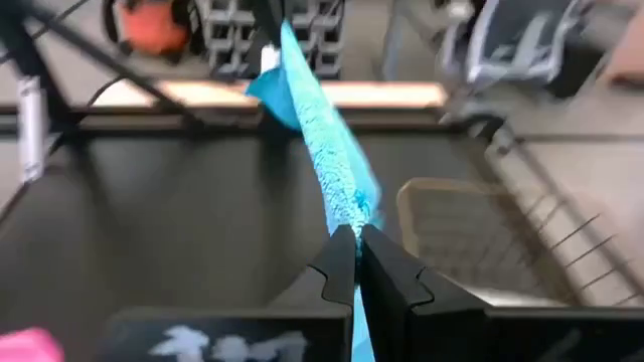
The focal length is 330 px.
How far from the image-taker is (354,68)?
2523 millimetres

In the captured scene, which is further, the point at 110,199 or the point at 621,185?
the point at 621,185

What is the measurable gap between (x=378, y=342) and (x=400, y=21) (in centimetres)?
259.3

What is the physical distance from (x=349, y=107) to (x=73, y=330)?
0.544m

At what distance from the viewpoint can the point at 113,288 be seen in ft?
1.234

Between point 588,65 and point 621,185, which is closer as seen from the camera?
point 621,185

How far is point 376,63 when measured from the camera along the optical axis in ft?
8.552

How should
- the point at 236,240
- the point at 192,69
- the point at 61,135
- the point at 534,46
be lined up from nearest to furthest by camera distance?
the point at 236,240 → the point at 61,135 → the point at 534,46 → the point at 192,69

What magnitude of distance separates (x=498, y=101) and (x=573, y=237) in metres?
2.302

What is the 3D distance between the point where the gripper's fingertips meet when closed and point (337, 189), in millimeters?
23

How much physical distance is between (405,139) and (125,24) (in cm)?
253.3

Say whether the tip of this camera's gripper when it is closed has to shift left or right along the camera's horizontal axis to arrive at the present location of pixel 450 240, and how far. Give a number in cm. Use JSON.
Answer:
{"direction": "right", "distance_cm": 17.1}

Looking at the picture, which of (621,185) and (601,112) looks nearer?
(621,185)

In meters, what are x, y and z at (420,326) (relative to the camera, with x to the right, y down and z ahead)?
(0.016, 0.024, 0.055)

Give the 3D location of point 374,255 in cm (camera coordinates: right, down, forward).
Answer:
(1.3, 1.8, 8.1)

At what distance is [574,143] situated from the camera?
212.1 centimetres

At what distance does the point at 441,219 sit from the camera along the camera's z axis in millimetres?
492

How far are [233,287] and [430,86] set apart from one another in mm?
618

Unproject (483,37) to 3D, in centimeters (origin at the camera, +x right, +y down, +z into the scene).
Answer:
(78.7, -71.3, 158.9)

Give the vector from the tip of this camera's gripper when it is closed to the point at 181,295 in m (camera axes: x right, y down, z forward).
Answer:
(-0.175, 0.112, 0.268)

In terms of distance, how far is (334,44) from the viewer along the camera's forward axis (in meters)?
2.082

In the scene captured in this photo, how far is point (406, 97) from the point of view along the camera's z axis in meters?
0.712

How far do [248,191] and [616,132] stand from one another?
110.25 inches

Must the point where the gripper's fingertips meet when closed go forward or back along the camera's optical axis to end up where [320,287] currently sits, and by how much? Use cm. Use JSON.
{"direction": "back", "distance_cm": 4.5}

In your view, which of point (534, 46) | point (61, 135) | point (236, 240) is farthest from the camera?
point (534, 46)

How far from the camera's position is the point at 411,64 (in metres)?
2.654

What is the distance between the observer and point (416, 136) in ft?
2.094
